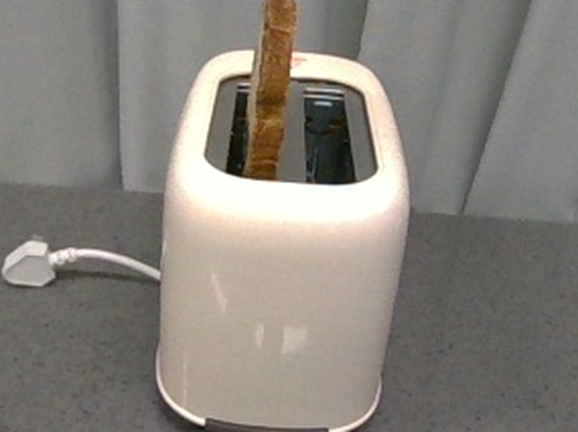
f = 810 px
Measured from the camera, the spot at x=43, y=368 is 50.8 centimetres away.
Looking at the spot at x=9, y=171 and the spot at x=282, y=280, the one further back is the spot at x=9, y=171.
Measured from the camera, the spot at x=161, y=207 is 70.2 centimetres away.
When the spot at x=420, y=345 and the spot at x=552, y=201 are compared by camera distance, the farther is the spot at x=552, y=201.
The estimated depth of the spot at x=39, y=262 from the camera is 58.1 centimetres.
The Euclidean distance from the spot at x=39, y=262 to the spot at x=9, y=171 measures 17.8 centimetres.
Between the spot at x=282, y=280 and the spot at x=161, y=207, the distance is 31.9 centimetres.
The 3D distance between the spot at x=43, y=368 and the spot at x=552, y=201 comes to 45.8 centimetres.
